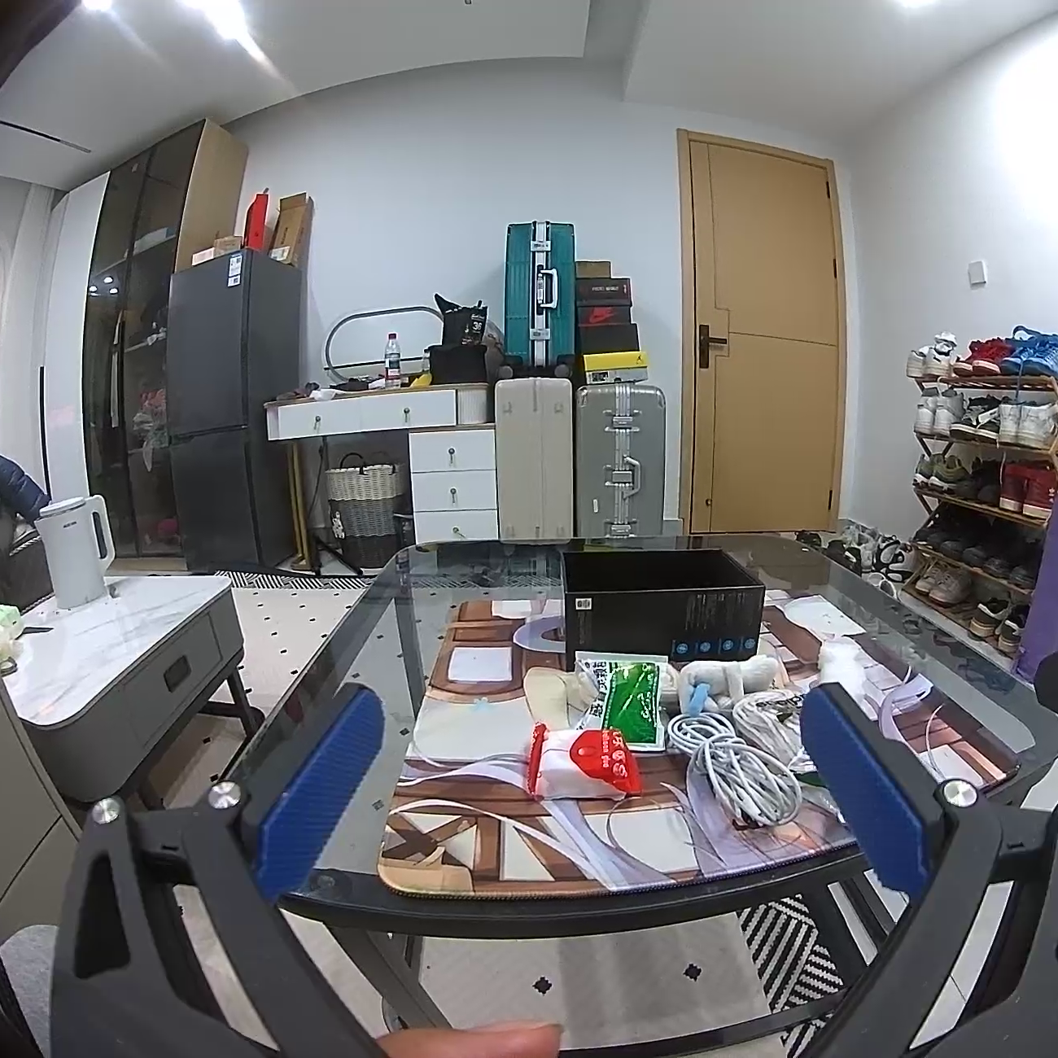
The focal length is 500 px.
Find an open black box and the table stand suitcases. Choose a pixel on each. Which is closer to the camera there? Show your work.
Open black box: pixel (662, 605), depth ≈ 41.5 cm
Table stand suitcases: pixel (588, 455), depth ≈ 189.4 cm
Compare the depths: 41.5 < 189.4
Closer to the camera: open black box
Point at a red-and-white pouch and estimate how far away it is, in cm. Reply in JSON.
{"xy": [588, 762], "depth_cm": 27.7}
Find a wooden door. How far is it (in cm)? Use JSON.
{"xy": [767, 341], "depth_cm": 229.6}
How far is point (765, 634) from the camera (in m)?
0.49
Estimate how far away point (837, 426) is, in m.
2.45
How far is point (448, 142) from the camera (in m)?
1.86
